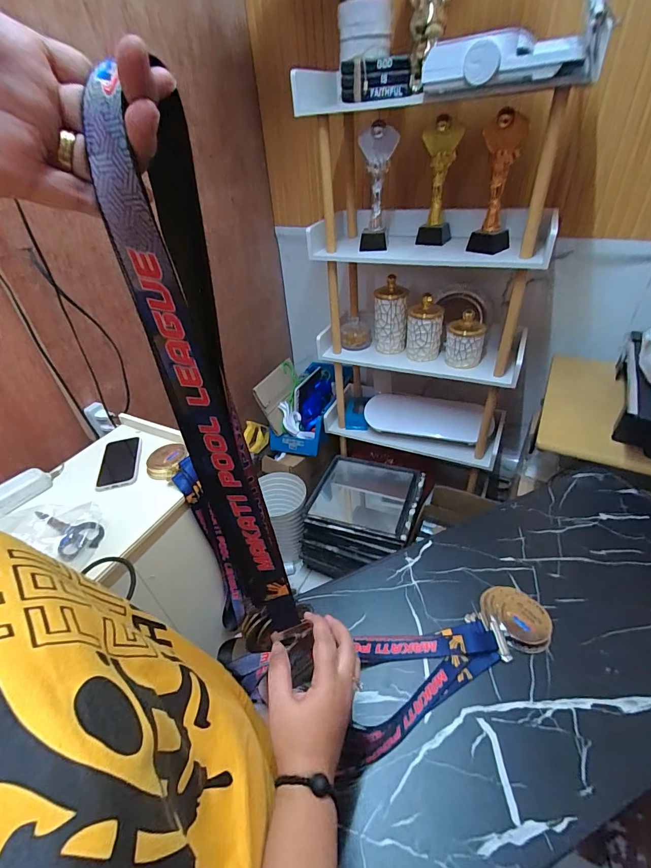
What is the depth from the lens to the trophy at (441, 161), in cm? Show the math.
Opposite edges: (444, 113), (435, 246)
Real size parallel to the image plane ≈ 35.3 cm
Apparent size = √((444 − 435)² + (246 − 113)²) = 133 px
Focal length ≈ 390 px
Depth = focal length × real size / apparent size = 390 × 35.3 / 133 = 103.5 cm
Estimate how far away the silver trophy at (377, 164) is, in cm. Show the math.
Opposite edges: (379, 119), (379, 251)
Real size parallel to the image plane ≈ 34.4 cm
Apparent size = 251 − 119 = 132 px
Depth = focal length × real size / apparent size = 390 × 34.4 / 132 = 101.6 cm
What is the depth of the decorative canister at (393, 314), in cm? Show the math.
Opposite edges: (391, 273), (390, 355)
Real size parallel to the image plane ≈ 25.0 cm
Apparent size = √((391 − 390)² + (355 − 273)²) = 82 px
Depth = focal length × real size / apparent size = 390 × 25.0 / 82 = 118.9 cm
